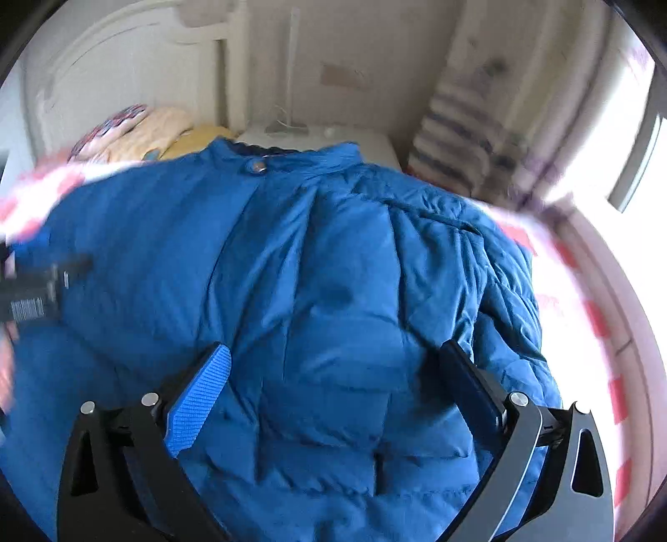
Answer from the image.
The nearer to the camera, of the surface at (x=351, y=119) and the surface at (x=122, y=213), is the surface at (x=122, y=213).
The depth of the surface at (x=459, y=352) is 4 inches.
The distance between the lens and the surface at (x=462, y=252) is 5 inches.
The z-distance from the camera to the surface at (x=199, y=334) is 4 inches.
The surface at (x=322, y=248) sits 5 inches from the camera.
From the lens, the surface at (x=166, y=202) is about 6 inches away.
